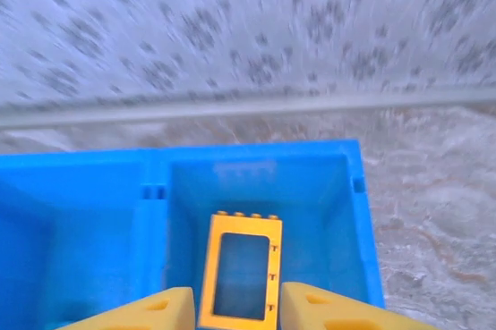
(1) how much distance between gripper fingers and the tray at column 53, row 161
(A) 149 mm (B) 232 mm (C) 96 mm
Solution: (B)
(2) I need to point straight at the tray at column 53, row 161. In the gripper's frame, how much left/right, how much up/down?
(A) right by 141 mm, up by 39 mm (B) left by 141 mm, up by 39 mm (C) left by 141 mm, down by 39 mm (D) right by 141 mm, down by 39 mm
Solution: (C)
